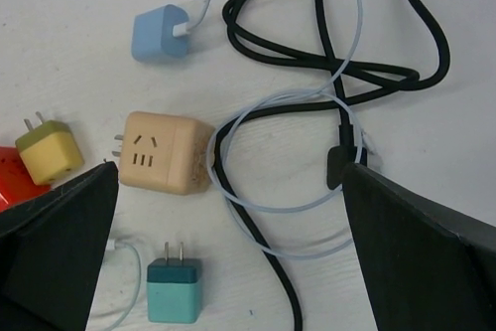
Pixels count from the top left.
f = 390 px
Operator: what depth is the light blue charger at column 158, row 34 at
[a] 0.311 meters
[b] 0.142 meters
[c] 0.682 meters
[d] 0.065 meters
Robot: [a]
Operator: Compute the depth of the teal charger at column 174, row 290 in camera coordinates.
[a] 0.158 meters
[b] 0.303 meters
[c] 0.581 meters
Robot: [b]
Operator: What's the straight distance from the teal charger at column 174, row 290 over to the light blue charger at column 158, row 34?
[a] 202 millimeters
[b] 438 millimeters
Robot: [a]
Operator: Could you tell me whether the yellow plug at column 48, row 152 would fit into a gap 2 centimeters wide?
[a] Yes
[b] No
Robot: [b]
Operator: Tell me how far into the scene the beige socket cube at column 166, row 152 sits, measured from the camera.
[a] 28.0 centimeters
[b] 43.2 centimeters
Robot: [a]
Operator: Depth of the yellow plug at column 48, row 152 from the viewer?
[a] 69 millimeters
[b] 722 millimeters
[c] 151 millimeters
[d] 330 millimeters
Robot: [d]
